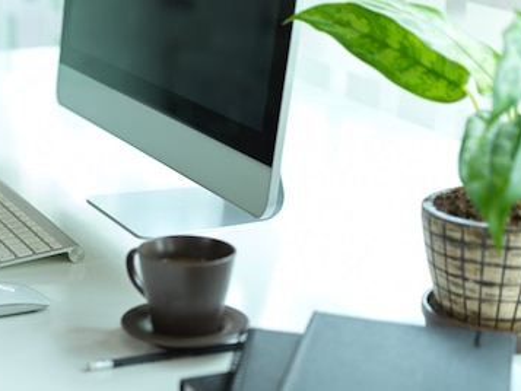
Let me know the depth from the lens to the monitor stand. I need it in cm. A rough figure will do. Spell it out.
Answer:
Two hundred nine centimetres
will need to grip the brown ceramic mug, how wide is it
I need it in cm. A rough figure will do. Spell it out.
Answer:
Nine centimetres
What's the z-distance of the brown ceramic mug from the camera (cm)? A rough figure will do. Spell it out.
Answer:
One hundred sixty-four centimetres
